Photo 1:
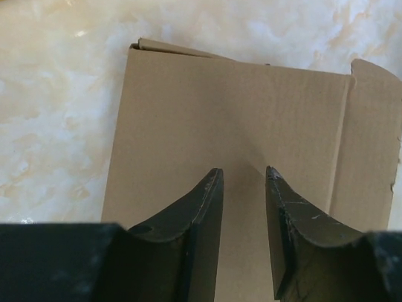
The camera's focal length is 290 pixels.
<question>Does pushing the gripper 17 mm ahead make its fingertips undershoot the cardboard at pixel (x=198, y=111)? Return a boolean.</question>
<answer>true</answer>
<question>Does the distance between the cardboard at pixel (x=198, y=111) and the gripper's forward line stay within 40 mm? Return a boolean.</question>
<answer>true</answer>
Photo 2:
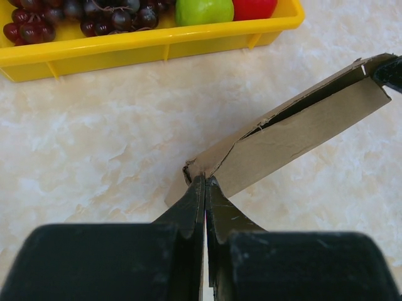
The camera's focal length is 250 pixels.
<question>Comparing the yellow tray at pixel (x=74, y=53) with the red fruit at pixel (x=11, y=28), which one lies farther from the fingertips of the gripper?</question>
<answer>the red fruit</answer>
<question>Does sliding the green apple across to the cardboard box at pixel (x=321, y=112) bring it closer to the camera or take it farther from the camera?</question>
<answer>closer</answer>
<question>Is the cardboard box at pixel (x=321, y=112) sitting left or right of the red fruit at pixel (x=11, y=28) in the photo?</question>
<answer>right</answer>
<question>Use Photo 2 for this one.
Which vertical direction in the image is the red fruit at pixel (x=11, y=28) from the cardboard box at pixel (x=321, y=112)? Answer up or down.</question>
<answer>up</answer>
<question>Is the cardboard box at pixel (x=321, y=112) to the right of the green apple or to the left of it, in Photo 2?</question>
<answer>right</answer>
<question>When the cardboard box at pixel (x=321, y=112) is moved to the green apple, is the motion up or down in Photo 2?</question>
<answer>up</answer>
